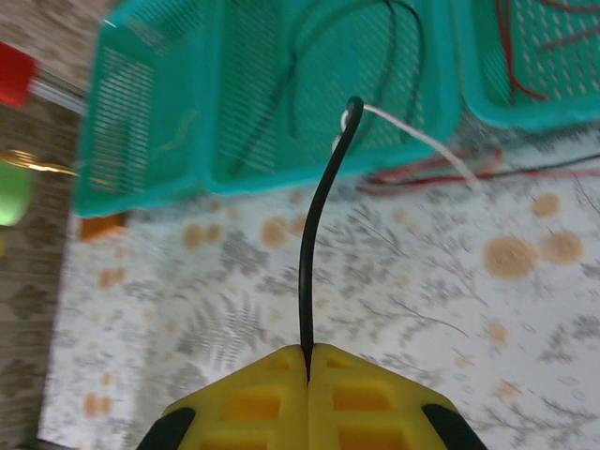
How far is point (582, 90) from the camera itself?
0.319 m

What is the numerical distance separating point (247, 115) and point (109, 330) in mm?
425

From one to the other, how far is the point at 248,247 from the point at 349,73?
9.98 inches

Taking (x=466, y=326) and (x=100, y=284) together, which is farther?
(x=100, y=284)

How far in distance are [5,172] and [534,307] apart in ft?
1.998

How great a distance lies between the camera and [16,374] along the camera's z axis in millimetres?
690

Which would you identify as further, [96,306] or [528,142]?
[96,306]

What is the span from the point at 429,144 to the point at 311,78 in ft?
0.843

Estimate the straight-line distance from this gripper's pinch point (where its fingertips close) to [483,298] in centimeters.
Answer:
28.7

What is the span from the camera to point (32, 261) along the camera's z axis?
0.736 metres

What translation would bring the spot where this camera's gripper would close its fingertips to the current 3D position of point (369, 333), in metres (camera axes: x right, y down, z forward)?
(0.068, 0.076, 0.282)

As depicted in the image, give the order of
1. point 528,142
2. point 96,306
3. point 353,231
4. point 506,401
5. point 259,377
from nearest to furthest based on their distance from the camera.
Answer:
point 259,377 < point 506,401 < point 528,142 < point 353,231 < point 96,306

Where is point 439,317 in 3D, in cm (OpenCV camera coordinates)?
(12.9, 8.7, 34.4)

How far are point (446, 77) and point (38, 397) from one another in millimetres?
892

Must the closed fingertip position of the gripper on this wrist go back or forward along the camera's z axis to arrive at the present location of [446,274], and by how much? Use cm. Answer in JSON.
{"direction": "forward", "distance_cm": 25.5}

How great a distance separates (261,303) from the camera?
1.486ft

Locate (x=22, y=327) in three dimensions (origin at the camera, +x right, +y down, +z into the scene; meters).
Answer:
(-0.548, 0.202, 0.709)

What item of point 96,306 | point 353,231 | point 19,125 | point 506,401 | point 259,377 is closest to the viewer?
point 259,377

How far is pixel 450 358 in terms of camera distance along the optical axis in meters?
0.332

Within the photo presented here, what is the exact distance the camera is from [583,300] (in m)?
0.291

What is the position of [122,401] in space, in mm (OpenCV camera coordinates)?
(-273, 267, 547)

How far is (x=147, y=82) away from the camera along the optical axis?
0.650m

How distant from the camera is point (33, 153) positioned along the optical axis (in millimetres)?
764

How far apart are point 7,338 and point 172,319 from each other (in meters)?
0.409

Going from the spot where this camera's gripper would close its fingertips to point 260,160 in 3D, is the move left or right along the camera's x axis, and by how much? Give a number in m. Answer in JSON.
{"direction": "left", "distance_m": 0.053}

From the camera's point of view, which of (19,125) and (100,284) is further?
(19,125)

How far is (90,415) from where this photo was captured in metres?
0.580
